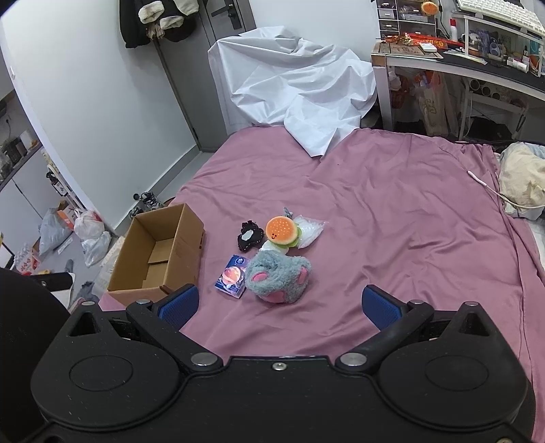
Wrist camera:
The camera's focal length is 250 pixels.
Input: At a 16 cm opening, is the plush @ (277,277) narrow enough for the gripper fingers? Return a boolean.
Output: True
Input: The plush stays put; if you carried the cardboard box @ (159,254) there, would you move it right or left across the image?
Output: Right
Input: The plush is staying where it is; to get the cardboard box @ (159,254) there, must it go farther from the camera or closer to it?
Output: Closer
